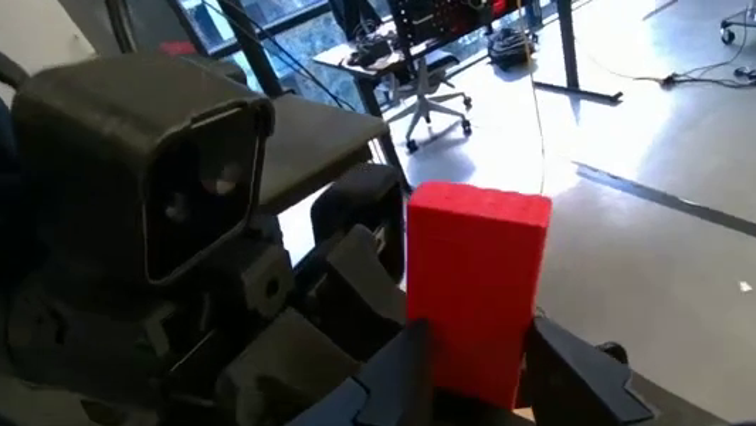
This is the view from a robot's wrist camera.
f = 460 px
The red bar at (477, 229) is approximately 2.7 centimeters in width.
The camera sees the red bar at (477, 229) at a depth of 8.9 centimeters.
